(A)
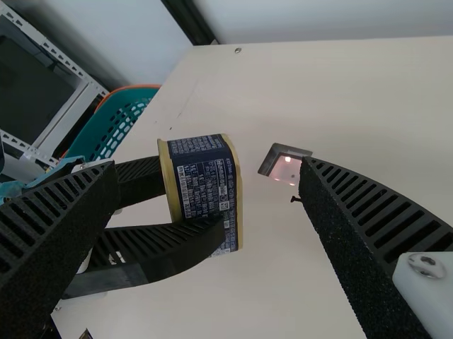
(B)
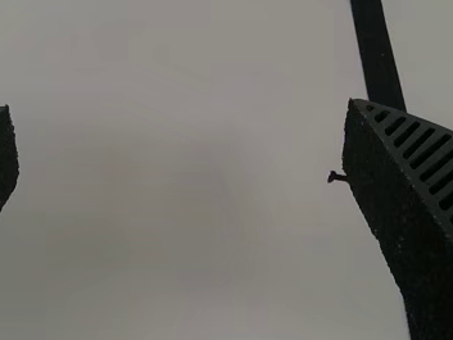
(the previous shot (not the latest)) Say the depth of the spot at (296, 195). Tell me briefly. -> Its depth is about 33.8 cm.
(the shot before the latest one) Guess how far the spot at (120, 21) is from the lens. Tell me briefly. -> About 81.7 cm from the camera.
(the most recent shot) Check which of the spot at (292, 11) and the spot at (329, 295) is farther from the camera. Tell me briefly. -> Probably the spot at (292, 11).
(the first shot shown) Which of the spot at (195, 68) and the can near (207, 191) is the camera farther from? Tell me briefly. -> Probably the spot at (195, 68).
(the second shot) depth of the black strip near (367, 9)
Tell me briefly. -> Depth: 39.2 cm.
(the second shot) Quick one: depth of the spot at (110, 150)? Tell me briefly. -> It's about 31.9 cm away.
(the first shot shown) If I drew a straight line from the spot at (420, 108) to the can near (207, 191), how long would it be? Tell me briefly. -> Best guess: 27.9 cm.
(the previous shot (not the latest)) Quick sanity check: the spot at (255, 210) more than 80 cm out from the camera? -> No
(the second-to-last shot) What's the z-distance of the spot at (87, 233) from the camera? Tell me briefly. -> Roughly 9.5 cm.
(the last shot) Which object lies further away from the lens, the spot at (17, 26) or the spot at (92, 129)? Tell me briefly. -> The spot at (17, 26) is more distant.
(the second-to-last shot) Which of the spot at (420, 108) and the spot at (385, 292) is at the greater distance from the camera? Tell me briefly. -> the spot at (420, 108)
